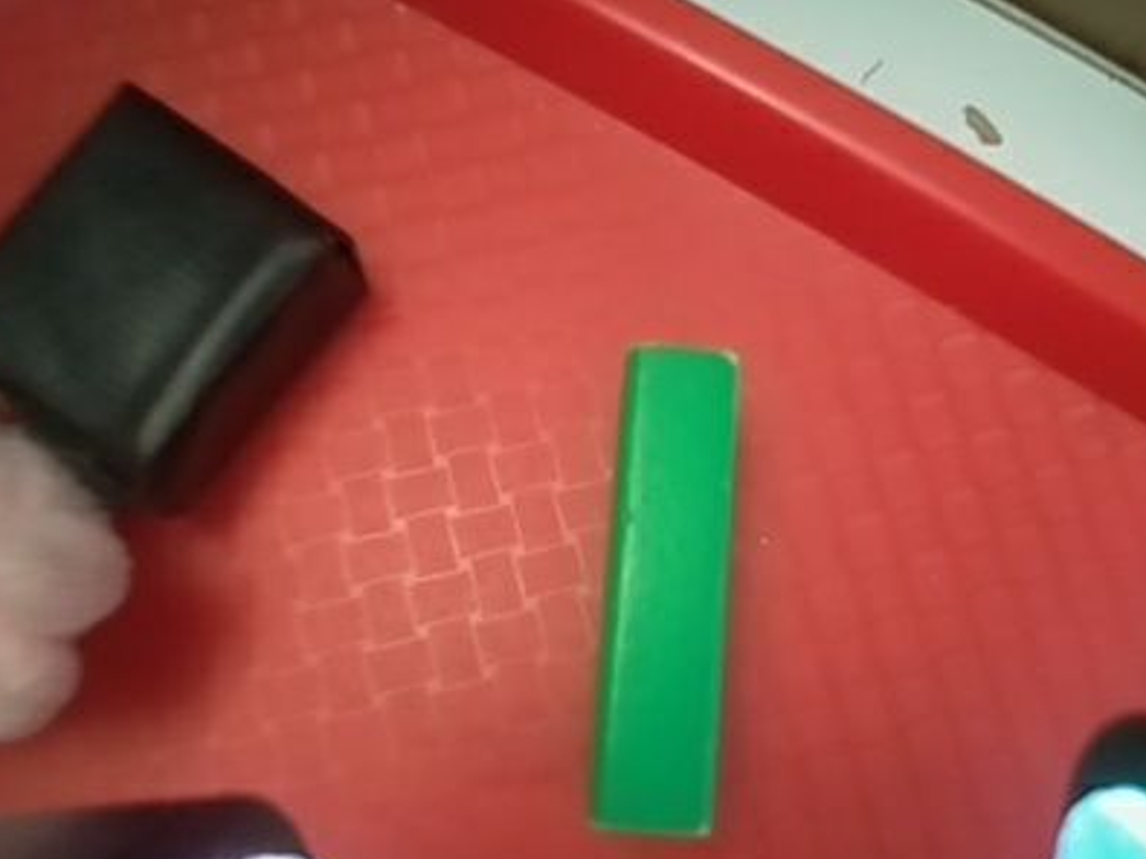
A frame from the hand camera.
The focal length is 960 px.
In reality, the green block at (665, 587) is 1.6 centimeters wide.
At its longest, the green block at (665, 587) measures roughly 6.4 centimeters.
